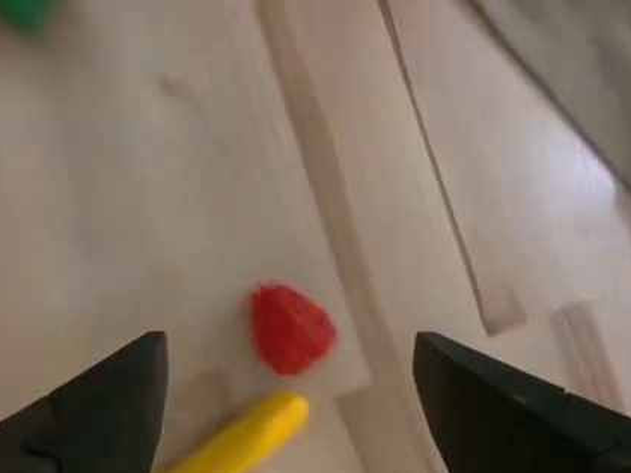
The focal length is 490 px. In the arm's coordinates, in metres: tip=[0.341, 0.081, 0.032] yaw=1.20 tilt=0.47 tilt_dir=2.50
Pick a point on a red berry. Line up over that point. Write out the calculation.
Red berry: pixel (291, 330)
Where the gripper would land: (281, 345)
Error right in the picture ≈ 0.003 m
Error up in the picture ≈ 0.004 m
Picture right, in the arm's axes = (cos(yaw), sin(yaw)) = (cos(1.20), sin(1.20)) = (0.362, 0.932)
Picture up, in the arm's axes = (-sin(yaw), cos(yaw)) = (-0.932, 0.362)
Move = error right * picture right + error up * picture up = 0.003 * (0.362, 0.932) + 0.004 * (-0.932, 0.362) = (-0.003, 0.004) m
Target = tip + move = (0.341, 0.081) + (-0.003, 0.004) = (0.338, 0.085) m
Length of the move = sqrt((-0.003)^2 + 0.004^2) = 0.005 m
Already lined up (within 0.02 m)? 0.005 < 0.02, so yes
